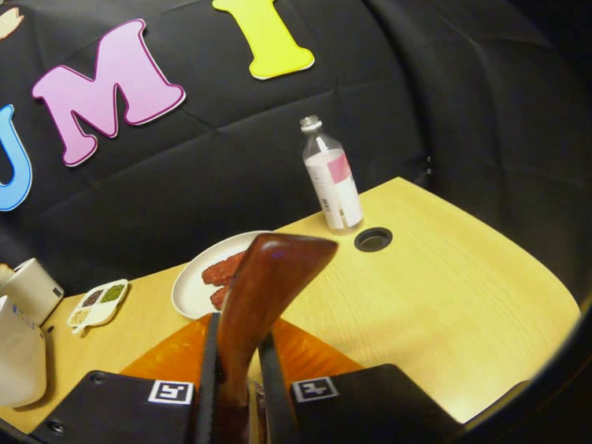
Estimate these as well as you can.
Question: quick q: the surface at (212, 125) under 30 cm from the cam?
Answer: no

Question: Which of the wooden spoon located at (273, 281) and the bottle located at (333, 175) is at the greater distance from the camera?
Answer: the bottle

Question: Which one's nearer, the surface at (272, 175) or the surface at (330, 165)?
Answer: the surface at (330, 165)

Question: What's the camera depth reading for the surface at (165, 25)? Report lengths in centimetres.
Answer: approx. 32.9 cm

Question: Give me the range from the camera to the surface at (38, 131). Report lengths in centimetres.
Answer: approx. 33.0 cm

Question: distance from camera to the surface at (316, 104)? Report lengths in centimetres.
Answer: approx. 50.2 cm

